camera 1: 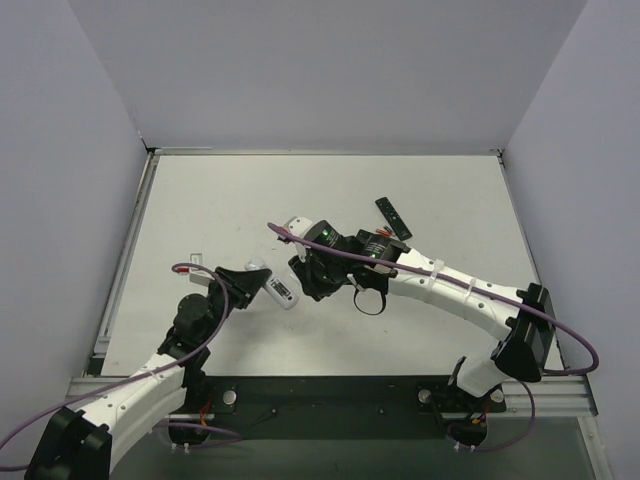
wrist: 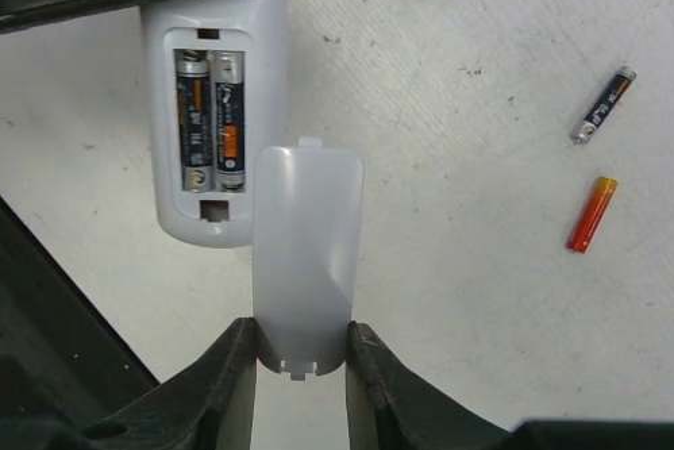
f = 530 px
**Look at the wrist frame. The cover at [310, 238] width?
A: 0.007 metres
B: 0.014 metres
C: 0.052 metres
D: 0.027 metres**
D

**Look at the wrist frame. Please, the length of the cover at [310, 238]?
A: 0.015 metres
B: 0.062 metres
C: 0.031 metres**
B

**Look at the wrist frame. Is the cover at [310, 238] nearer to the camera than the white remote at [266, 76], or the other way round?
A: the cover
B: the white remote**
A

